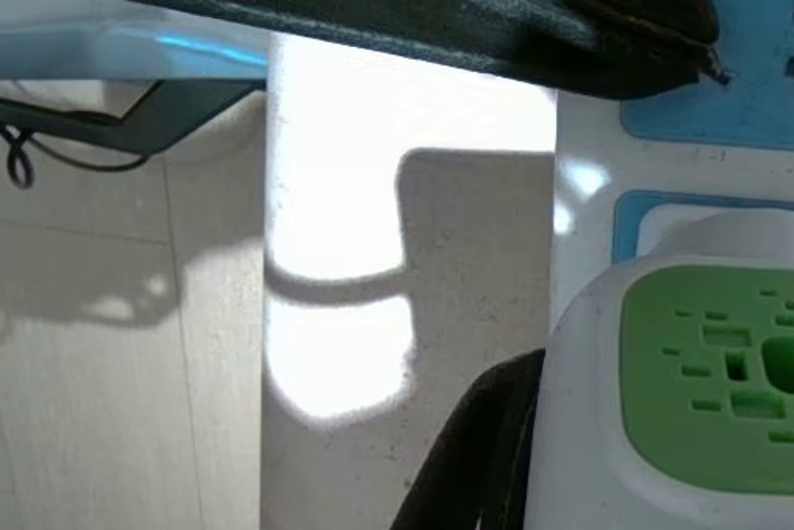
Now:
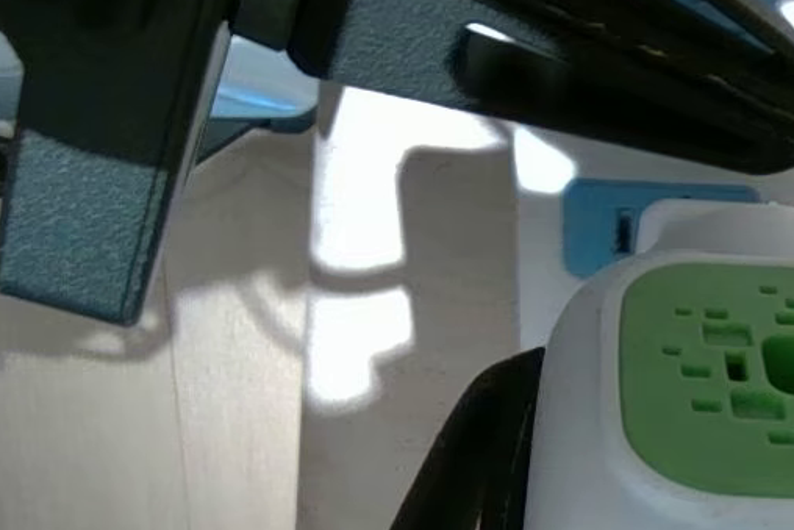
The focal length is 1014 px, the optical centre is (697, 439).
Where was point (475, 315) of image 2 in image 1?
[449, 310]
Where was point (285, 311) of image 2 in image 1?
hidden
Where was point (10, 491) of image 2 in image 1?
[20, 455]
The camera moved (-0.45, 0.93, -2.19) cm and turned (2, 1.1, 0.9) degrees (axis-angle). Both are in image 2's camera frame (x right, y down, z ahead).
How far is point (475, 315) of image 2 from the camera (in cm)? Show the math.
In image 1: (449, 310)
Lens distortion: small
Without the rotation = (449, 310) rotated by (-2, -1.1, -0.9) degrees = (428, 349)
Shift in x = 428 - 475 = -47 px
Pixels from centre = 428 - 697 = -269 px
Depth = (focal length * move right - pixels from centre * move ahead) / shift = (1014 * (-0.45) - (-269) * (-2.19)) / (-47) = (-456.3 - 589.11) / (-47) = -1045.41 / (-47) = 22.2 cm
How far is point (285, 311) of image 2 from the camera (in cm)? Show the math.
In image 1: hidden, so can't triangulate
Estimated depth ~ 102.5 cm
